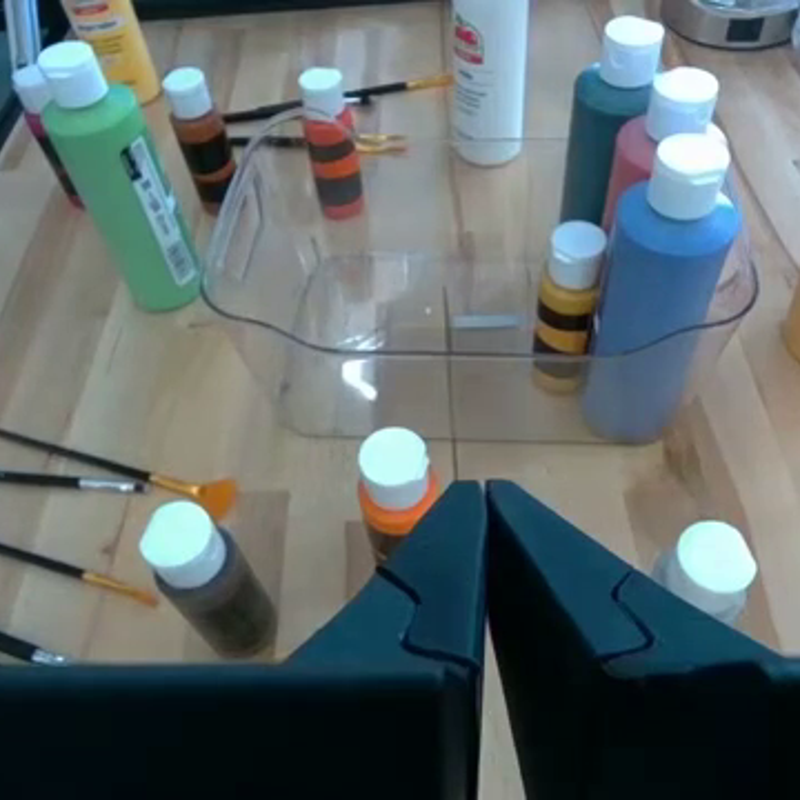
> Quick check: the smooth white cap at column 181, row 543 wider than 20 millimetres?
Yes
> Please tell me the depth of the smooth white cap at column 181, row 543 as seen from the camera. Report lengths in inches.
Approximately 10.3 inches.
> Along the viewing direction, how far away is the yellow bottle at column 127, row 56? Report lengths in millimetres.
Around 597 millimetres.
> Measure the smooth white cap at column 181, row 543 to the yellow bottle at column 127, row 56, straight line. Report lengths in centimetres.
Estimated: 50.1 centimetres.
